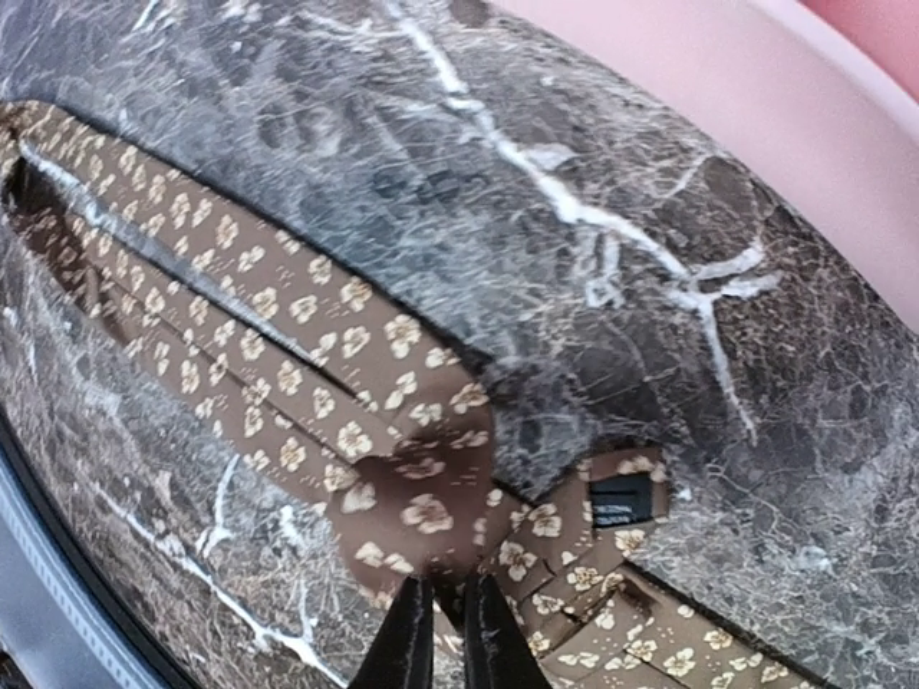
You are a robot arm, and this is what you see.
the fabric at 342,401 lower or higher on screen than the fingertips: Higher.
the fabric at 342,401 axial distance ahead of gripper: 80 millimetres.
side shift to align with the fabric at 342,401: 36 millimetres to the left.
